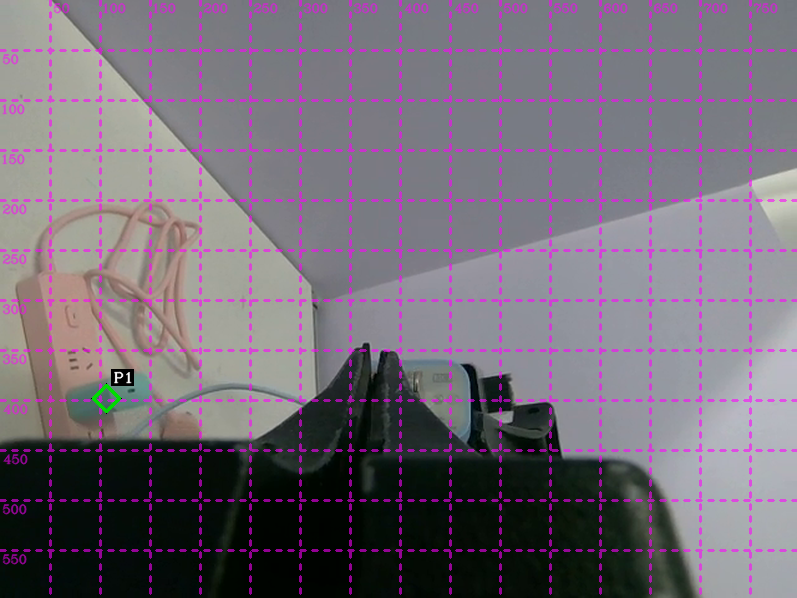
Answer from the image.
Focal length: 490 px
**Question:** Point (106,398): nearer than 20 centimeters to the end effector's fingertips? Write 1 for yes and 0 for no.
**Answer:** 0

